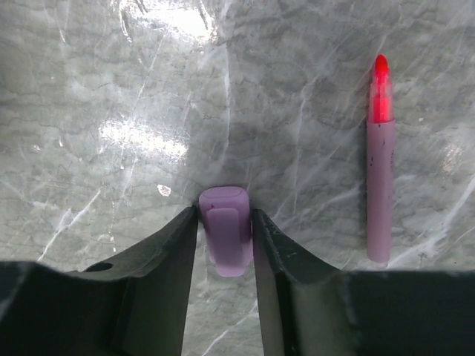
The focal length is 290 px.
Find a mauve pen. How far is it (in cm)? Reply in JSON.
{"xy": [381, 124], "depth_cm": 12.0}
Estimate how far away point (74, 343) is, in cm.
4.5
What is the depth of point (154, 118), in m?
0.132
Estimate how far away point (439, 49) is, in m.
0.116
